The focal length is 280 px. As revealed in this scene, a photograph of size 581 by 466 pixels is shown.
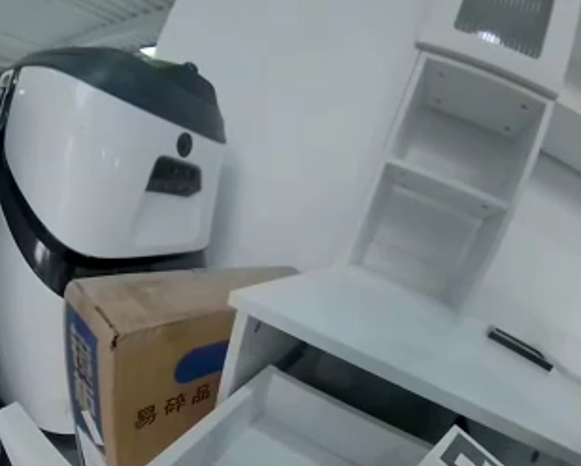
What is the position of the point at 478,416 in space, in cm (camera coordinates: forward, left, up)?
(17.9, -16.5, -15.0)

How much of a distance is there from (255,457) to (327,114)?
0.897m

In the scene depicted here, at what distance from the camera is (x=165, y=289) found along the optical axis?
437 millimetres

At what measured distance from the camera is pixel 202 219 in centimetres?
79.1

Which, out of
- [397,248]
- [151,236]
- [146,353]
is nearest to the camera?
[146,353]

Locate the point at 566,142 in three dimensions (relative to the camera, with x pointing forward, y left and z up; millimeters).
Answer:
(529, -635, 274)

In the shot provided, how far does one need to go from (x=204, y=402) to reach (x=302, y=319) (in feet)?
1.043

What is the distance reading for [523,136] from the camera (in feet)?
1.850

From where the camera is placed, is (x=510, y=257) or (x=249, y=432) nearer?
(x=249, y=432)

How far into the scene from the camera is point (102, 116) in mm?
485

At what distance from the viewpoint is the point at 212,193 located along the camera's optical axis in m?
0.807

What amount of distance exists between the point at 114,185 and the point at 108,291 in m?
0.240

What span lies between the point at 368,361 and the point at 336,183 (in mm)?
697

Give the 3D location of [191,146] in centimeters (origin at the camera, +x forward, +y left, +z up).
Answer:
(67.3, 22.4, 20.4)

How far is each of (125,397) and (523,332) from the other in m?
0.942

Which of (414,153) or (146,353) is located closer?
(146,353)

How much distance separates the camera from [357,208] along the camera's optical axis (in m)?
0.836

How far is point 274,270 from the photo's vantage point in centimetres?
78.1

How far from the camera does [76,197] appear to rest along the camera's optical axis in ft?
1.577

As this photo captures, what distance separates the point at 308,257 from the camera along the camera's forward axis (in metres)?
0.893

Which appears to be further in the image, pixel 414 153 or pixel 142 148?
pixel 414 153

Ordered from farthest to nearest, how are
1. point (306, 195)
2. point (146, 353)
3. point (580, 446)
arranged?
point (306, 195), point (146, 353), point (580, 446)

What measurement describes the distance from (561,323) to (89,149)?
1183 millimetres
